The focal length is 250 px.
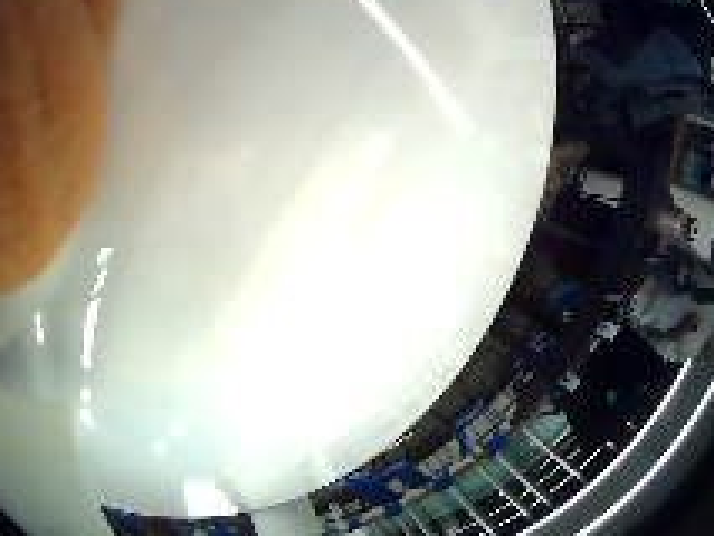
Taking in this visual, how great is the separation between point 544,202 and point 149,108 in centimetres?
102.2

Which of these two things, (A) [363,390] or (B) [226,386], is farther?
(A) [363,390]

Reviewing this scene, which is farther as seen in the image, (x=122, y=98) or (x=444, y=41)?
(x=444, y=41)

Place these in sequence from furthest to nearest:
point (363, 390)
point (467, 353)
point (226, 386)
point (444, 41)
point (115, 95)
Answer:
1. point (467, 353)
2. point (363, 390)
3. point (226, 386)
4. point (444, 41)
5. point (115, 95)

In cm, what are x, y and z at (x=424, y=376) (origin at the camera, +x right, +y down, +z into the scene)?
(4.0, 6.6, 15.2)

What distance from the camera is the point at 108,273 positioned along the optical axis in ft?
0.14

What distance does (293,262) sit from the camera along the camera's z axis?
65mm

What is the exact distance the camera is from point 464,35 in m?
0.05

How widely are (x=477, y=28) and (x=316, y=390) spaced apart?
5.66 inches

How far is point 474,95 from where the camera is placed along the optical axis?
0.207ft

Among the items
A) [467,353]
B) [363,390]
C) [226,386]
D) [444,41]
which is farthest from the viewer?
[467,353]

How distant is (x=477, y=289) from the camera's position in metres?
0.12

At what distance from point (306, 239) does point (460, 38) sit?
0.07 metres

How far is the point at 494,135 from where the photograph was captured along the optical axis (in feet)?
0.25

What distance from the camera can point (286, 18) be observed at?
0.03m

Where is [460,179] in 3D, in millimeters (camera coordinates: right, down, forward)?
(35, -27, 78)

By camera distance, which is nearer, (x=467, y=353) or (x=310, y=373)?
(x=310, y=373)

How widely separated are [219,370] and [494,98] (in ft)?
0.42

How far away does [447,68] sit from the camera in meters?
0.05

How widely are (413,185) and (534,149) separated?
0.249 feet

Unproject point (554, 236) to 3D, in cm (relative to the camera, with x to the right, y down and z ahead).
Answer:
(126.4, -10.8, 140.0)

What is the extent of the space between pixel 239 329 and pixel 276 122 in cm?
5.7

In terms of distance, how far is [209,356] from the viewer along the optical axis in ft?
0.23
